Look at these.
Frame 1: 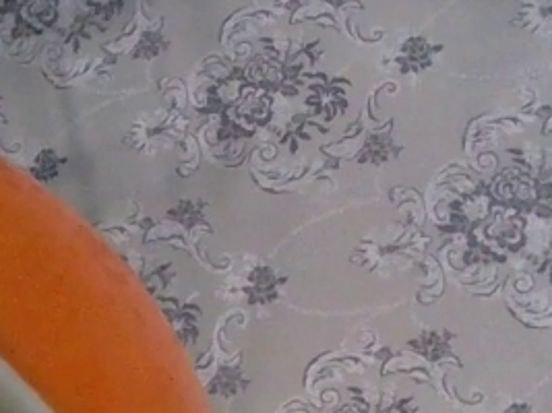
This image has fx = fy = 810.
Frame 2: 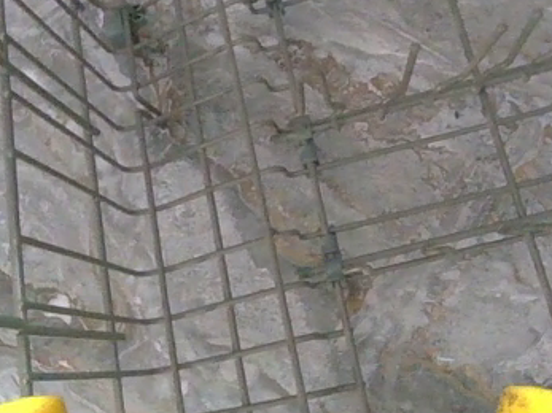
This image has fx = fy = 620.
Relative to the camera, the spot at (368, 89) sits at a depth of 42 centimetres.
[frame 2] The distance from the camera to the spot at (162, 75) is 45 centimetres.
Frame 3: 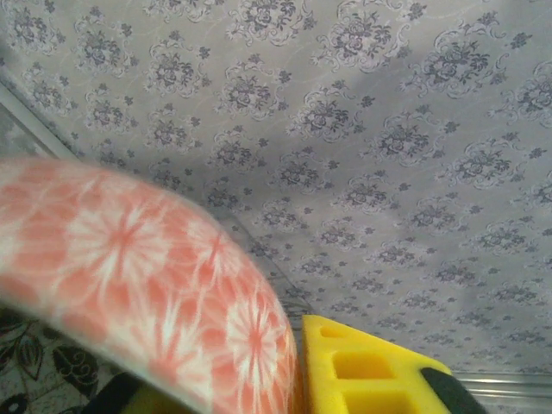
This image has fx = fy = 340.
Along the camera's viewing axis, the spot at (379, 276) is 52 centimetres out.
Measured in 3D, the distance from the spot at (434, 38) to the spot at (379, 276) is 34 centimetres.
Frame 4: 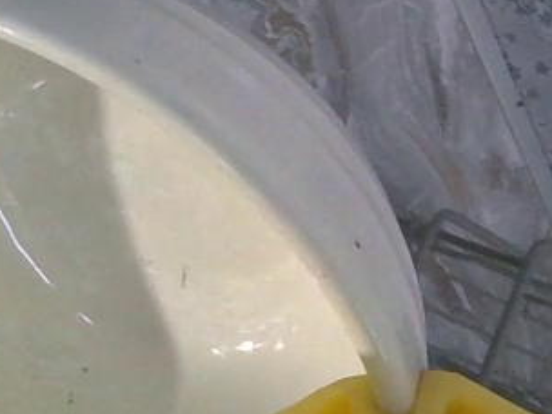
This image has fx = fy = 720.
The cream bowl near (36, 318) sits 15 centimetres from the camera.
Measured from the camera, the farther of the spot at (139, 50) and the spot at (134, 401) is the spot at (134, 401).
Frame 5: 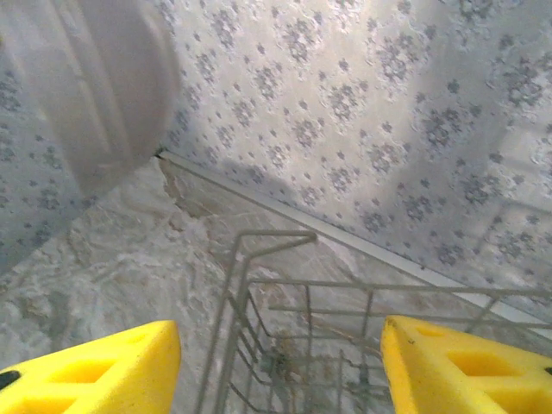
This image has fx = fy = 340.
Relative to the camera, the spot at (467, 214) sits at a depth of 41 centimetres.
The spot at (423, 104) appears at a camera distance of 35 centimetres.
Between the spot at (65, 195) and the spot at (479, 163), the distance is 73 centimetres.
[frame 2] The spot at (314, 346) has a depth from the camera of 38 centimetres.
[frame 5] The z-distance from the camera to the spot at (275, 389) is 41 centimetres.
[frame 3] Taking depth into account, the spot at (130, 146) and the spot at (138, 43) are 15 centimetres apart.
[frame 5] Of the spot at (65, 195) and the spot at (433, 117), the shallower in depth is the spot at (433, 117).
